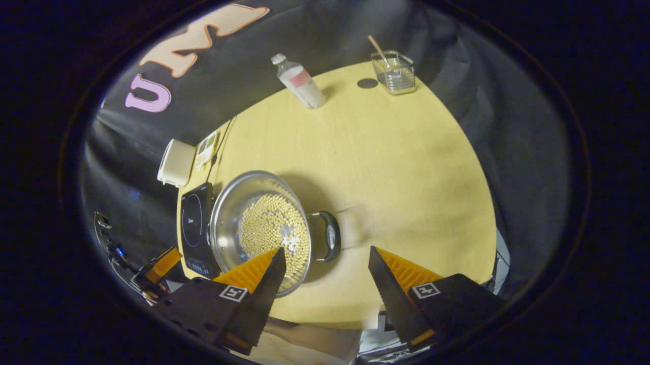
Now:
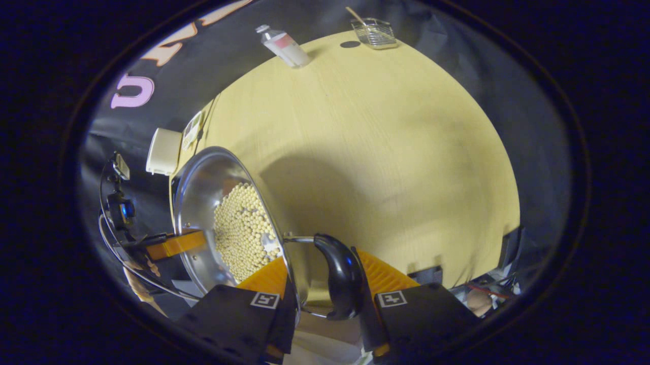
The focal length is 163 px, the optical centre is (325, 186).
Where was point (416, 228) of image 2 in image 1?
hidden
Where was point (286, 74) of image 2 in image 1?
[300, 114]
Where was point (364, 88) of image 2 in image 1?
[373, 146]
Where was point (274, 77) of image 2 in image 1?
[289, 114]
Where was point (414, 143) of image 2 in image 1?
[407, 212]
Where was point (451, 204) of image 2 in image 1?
[429, 265]
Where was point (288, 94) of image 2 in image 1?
[300, 140]
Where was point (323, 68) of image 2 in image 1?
[337, 114]
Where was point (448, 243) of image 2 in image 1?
hidden
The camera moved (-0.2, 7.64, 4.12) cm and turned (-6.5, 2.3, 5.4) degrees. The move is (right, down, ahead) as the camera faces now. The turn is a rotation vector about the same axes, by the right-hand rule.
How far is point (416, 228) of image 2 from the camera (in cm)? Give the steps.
In image 1: hidden, so can't triangulate
Depth by eye ≈ 18.8 cm
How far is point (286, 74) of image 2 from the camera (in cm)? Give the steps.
In image 1: (300, 114)
Lens distortion: too large to triangulate
Depth by eye ≈ 31.5 cm
